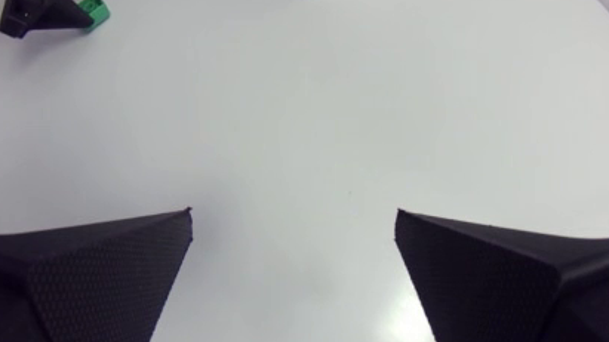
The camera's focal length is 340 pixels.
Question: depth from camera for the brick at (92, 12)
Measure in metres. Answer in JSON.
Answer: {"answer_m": 0.264}

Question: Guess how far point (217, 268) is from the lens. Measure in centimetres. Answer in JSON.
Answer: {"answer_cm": 23.8}

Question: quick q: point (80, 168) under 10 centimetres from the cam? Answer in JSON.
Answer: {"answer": false}

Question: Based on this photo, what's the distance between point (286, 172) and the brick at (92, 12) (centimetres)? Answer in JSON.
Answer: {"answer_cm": 25.5}

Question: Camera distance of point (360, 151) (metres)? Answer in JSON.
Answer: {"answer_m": 0.273}

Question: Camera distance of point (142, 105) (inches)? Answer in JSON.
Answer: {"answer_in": 10.5}

